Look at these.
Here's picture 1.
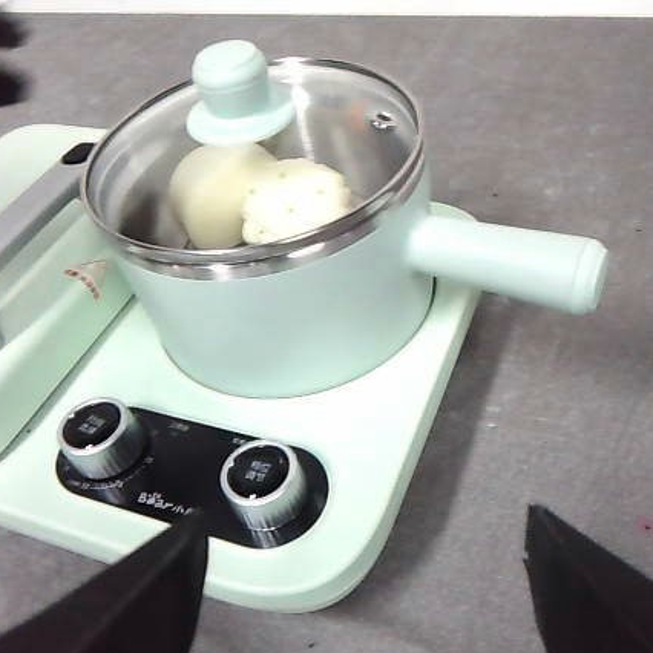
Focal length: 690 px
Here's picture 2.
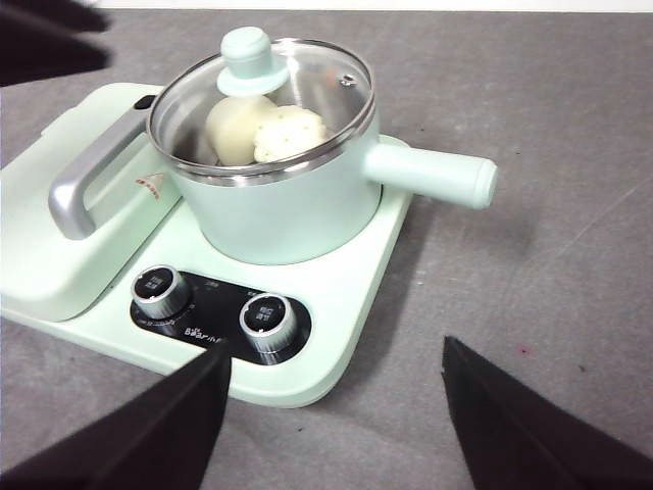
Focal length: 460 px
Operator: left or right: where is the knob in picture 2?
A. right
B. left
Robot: B
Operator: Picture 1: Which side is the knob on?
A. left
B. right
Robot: A
